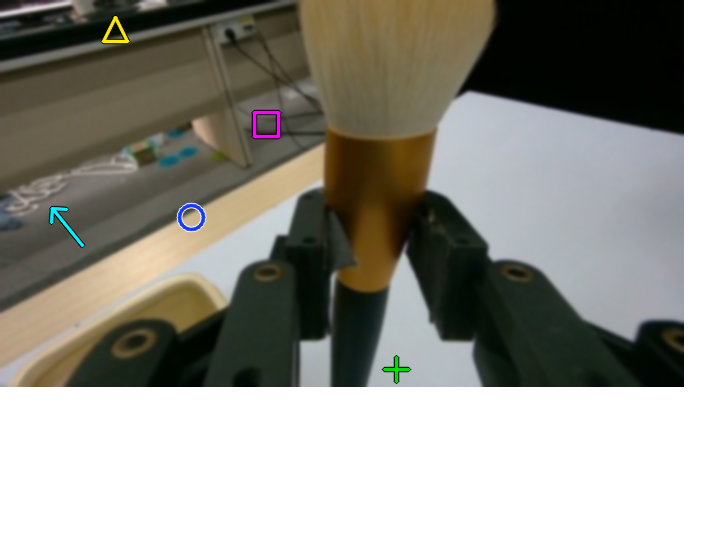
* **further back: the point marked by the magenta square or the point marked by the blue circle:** The point marked by the magenta square
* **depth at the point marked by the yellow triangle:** 801 millimetres
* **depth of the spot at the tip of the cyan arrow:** 1625 millimetres
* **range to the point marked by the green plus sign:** 229 millimetres
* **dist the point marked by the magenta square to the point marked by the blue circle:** 1817 millimetres
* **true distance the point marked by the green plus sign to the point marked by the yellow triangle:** 941 millimetres
